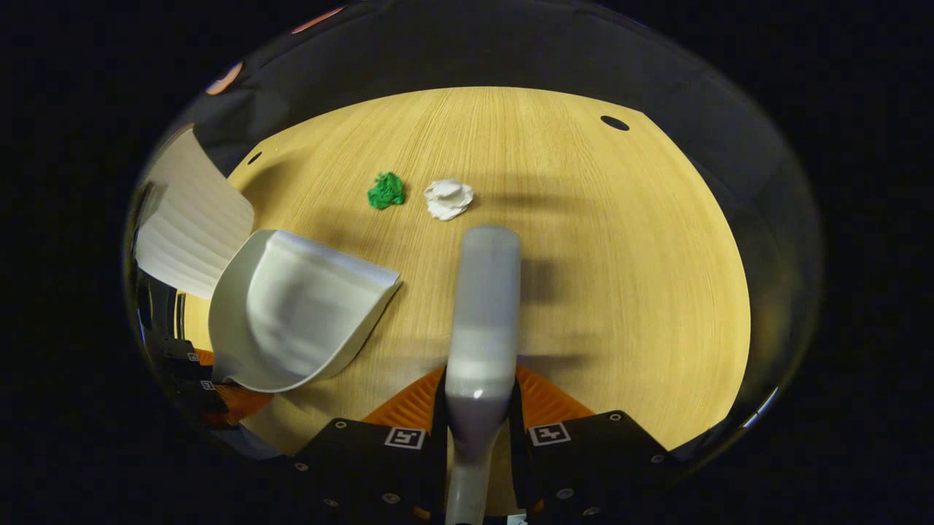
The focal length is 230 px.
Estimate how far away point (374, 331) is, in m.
0.18
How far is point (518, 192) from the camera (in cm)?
23.2
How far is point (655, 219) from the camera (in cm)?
20.3
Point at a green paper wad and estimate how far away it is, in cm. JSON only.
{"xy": [385, 190], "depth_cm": 21.6}
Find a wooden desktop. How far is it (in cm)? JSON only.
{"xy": [620, 255], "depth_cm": 19.5}
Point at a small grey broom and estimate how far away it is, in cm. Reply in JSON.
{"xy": [485, 306], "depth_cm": 12.4}
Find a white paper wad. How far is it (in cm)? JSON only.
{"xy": [448, 198], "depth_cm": 19.5}
